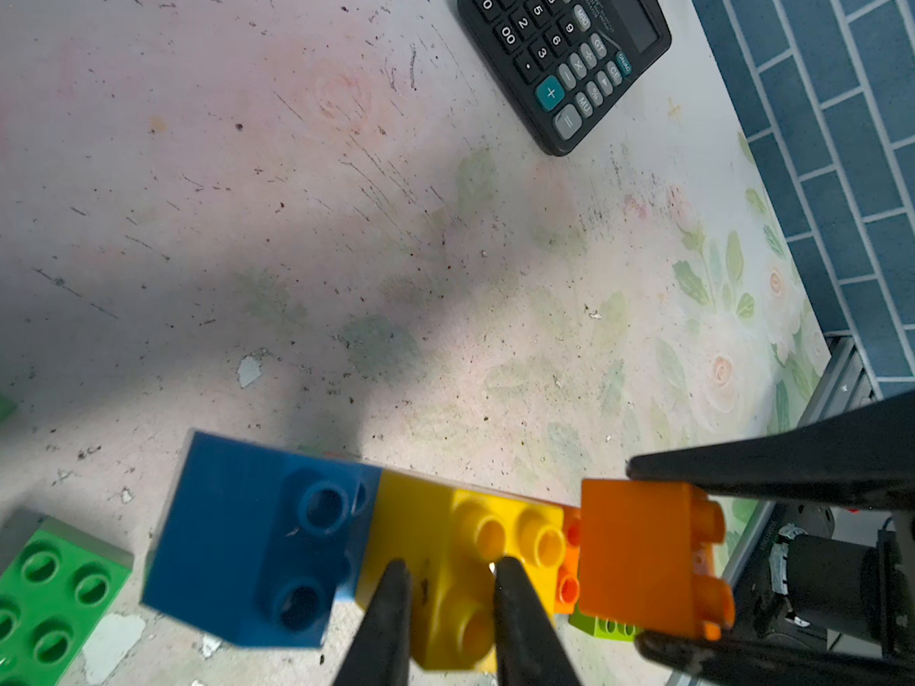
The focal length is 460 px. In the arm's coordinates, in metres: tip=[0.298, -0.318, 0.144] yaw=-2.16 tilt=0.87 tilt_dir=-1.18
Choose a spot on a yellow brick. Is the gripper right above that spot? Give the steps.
Yellow brick: at (451, 525)
Spot straight below the gripper: (453, 565)
Offset right in the image ≈ -0.005 m
Offset up in the image ≈ 0.009 m
Image right, in the arm's axes = (cos(yaw), sin(yaw)) = (cos(-2.16), sin(-2.16)) = (-0.556, -0.831)
Image up, in the arm's axes = (-sin(yaw), cos(yaw)) = (0.831, -0.556)
Move = offset right × image right + offset up × image up = -0.005 × (-0.556, -0.831) + 0.009 × (0.831, -0.556) = (0.010, -0.001) m
New position = tip + move = (0.298, -0.318) + (0.010, -0.001) = (0.308, -0.319) m
Length of the move = √(0.010² + (-0.001)²) = 0.010 m
Lined up (within 0.02 m)? 0.010 < 0.02, so yes
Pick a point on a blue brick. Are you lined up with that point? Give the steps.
Blue brick: at (236, 540)
Spot straight below the gripper: (453, 565)
Offset right in the image ≈ -0.040 m
Offset up in the image ≈ 0.007 m
Image right, in the arm's axes = (cos(yaw), sin(yaw)) = (cos(-2.16), sin(-2.16)) = (-0.556, -0.831)
Image up, in the arm's axes = (-sin(yaw), cos(yaw)) = (0.831, -0.556)
Move = offset right × image right + offset up × image up = -0.040 × (-0.556, -0.831) + 0.007 × (0.831, -0.556) = (0.028, 0.029) m
New position = tip + move = (0.298, -0.318) + (0.028, 0.029) = (0.326, -0.289) m
Length of the move = √(0.028² + 0.029²) = 0.040 m
Lined up (within 0.02 m)? 0.040 ≥ 0.02, so no
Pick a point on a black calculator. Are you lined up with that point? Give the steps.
Black calculator: at (565, 23)
Spot straight below the gripper: (453, 565)
Offset right in the image ≈ 0.159 m
Offset up in the image ≈ 0.275 m
Image right, in the arm's axes = (cos(yaw), sin(yaw)) = (cos(-2.16), sin(-2.16)) = (-0.556, -0.831)
Image up, in the arm's axes = (-sin(yaw), cos(yaw)) = (0.831, -0.556)
Move = offset right × image right + offset up × image up = 0.159 × (-0.556, -0.831) + 0.275 × (0.831, -0.556) = (0.140, -0.285) m
New position = tip + move = (0.298, -0.318) + (0.140, -0.285) = (0.438, -0.603) m
Length of the move = √(0.140² + (-0.285)²) = 0.318 m
Lined up (within 0.02 m)? 0.318 ≥ 0.02, so no
